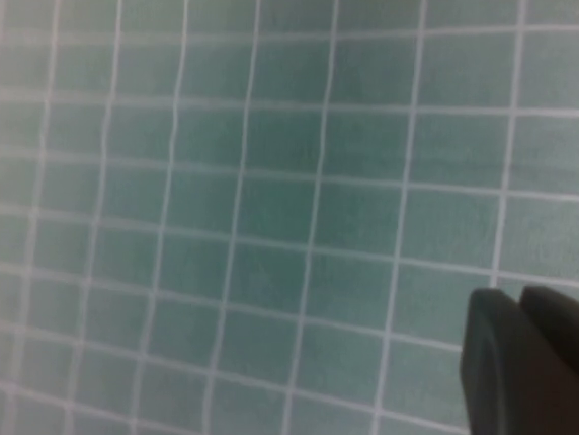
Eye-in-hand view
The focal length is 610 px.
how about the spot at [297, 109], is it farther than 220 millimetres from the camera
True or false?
True.

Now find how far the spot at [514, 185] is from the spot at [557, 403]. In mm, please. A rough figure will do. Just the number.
251

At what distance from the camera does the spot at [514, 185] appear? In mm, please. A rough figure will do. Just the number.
311

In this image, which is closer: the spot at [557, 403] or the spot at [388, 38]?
spot at [557, 403]

